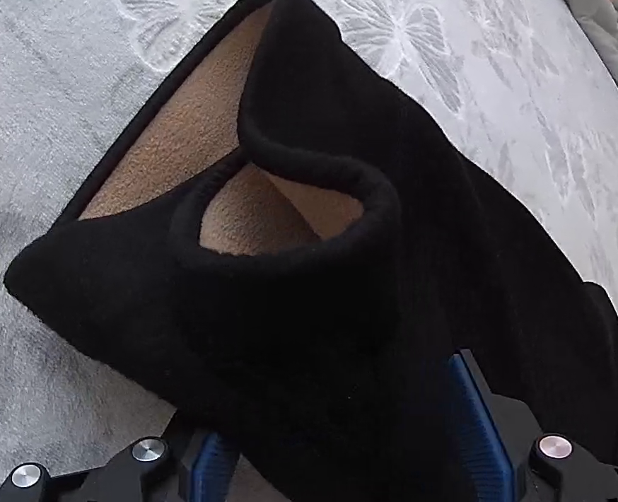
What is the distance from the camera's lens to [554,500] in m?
0.059

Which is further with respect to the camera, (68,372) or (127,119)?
(127,119)

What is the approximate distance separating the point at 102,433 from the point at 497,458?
0.339 feet

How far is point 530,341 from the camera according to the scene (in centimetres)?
23.7

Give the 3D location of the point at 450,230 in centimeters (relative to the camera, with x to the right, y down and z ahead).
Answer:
(6.7, -1.0, 20.2)

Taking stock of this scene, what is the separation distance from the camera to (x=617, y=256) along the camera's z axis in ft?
1.417

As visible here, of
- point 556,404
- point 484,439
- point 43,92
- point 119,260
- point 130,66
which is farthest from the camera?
point 556,404

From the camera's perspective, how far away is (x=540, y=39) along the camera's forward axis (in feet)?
1.607

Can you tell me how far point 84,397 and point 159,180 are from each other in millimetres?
67

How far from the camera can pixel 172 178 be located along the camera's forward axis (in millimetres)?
125

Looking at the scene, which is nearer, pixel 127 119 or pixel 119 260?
pixel 119 260

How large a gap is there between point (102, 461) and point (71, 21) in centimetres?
14.9

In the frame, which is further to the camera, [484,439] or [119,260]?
[119,260]

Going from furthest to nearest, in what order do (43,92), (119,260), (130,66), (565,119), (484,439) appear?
(565,119) > (130,66) > (43,92) > (119,260) > (484,439)

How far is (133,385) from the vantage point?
0.390 ft

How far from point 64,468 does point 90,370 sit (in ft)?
0.100

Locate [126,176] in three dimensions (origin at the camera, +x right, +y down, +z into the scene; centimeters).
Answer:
(-5.5, -2.2, 12.3)

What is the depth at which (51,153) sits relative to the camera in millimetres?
120

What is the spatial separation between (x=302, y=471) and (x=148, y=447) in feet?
0.208

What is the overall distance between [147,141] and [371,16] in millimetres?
180

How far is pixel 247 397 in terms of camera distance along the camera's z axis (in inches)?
4.07

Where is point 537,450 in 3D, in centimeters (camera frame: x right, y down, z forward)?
(4.2, 3.8, 6.8)

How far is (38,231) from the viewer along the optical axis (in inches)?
4.44
